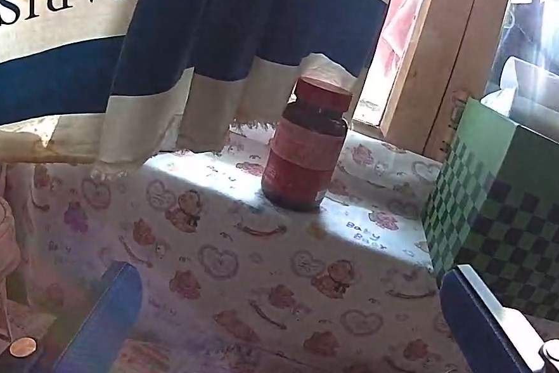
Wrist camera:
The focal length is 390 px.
| the green checkered box range from camera | 9.1 inches |
| width (the red jar) | 2.1 inches |
| max dimension of the red jar | 4.2 inches |
| the red jar distance from lens | 11.9 inches |
